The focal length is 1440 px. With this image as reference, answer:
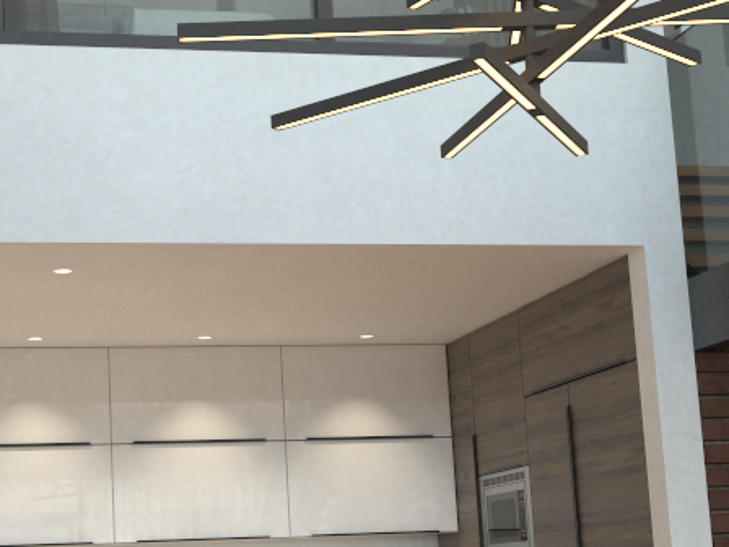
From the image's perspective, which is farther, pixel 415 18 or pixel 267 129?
pixel 267 129

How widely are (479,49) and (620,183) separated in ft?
11.0

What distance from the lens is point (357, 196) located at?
5.18 meters

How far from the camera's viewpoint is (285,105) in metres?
5.18

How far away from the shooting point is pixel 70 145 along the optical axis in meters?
4.92

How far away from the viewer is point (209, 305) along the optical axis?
19.9 ft

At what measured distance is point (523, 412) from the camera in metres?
6.49

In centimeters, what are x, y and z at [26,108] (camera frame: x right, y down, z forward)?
(-116, -57, 490)

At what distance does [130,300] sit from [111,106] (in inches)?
43.5

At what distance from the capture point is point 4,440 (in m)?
6.65

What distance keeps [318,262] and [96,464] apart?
1982 millimetres

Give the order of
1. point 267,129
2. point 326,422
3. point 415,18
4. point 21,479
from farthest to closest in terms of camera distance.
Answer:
1. point 326,422
2. point 21,479
3. point 267,129
4. point 415,18

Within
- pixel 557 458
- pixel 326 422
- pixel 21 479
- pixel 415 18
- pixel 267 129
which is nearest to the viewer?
pixel 415 18

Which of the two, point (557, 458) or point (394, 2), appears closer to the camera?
point (394, 2)

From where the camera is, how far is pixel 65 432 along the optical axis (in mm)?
6742

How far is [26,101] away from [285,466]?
2725 millimetres

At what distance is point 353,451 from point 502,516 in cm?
100

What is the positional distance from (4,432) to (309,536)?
1.56m

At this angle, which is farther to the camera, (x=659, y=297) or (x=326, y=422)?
(x=326, y=422)

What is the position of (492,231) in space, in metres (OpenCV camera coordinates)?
(0.45, -0.15, 5.31)

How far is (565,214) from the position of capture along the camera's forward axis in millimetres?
5404

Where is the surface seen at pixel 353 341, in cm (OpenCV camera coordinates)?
(-5, 33, 716)

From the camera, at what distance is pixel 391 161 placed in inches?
207
